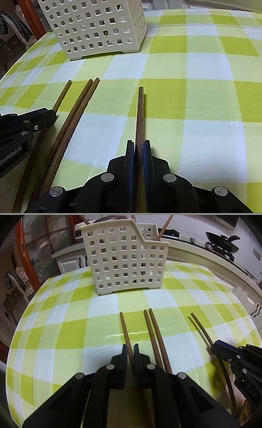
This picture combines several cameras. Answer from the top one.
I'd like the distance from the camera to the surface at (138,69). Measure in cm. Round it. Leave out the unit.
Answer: 21
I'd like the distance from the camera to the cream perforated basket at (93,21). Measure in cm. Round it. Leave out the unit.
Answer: 21
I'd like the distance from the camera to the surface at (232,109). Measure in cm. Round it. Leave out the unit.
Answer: 14
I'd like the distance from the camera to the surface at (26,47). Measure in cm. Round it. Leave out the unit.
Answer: 181
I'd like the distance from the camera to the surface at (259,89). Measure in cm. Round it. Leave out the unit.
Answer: 14
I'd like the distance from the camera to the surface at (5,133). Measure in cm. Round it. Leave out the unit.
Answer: 11
